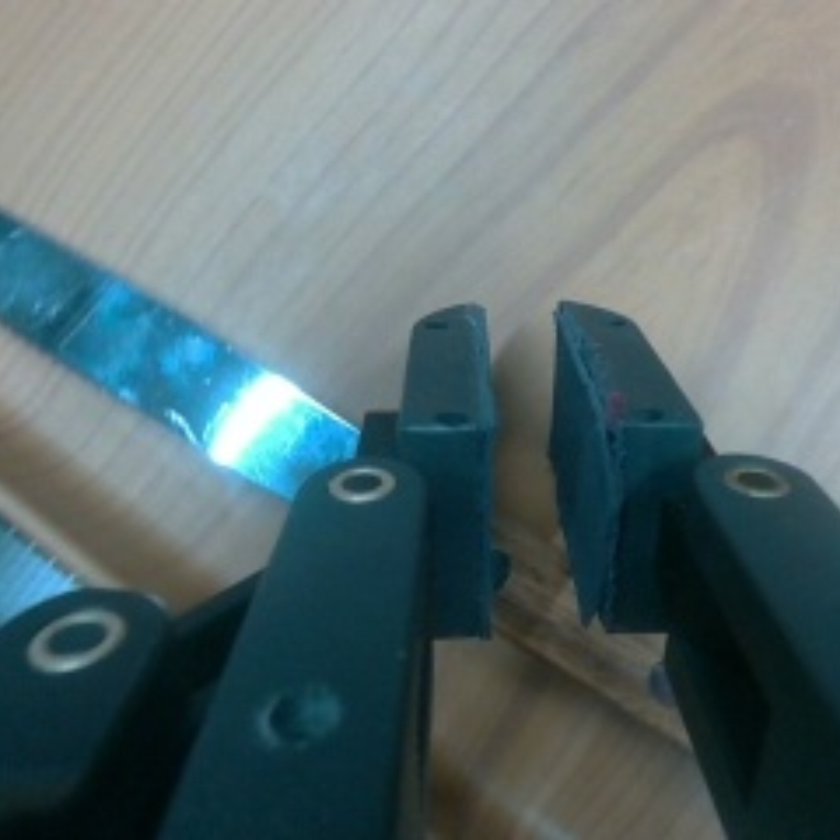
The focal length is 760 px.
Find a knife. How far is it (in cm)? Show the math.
Location: (110, 334)
Opposite edges: (62, 363), (117, 277)
Size in pixels = √((117 − 62)² + (363 − 277)²) = 102 px
True size ≈ 1.8 cm
Depth = focal length × true size / size in pixels = 760 × 1.8 / 102 = 13.4 cm
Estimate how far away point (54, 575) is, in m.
0.124
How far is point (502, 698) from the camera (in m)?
0.130
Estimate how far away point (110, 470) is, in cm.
13.6
